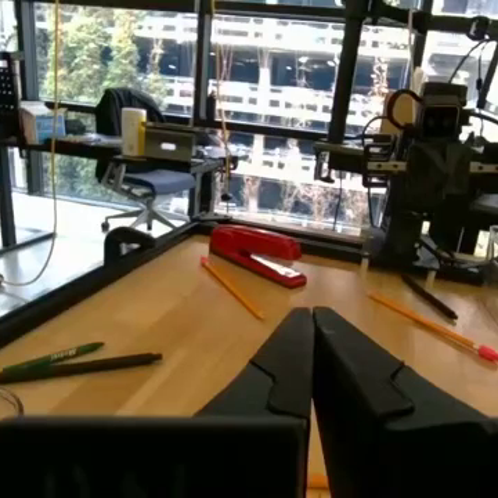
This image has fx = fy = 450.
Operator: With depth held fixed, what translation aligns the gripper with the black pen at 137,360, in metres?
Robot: left by 0.139m; down by 0.184m
